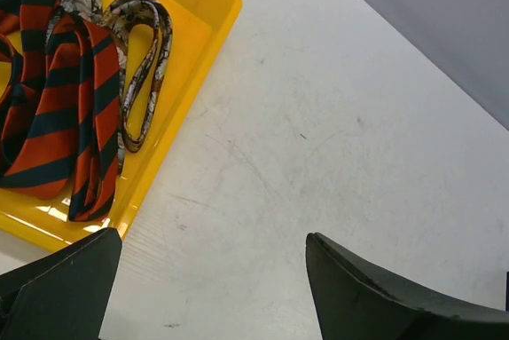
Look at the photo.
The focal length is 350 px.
Left or right of the claw is the yellow tray at column 204, row 8? Answer in a sentence.

I'd say left.

fingertips to the yellow tray at column 204, row 8, forward component along the gripper's pointing direction only in inches? Tell me briefly.

Approx. 15.6 in.

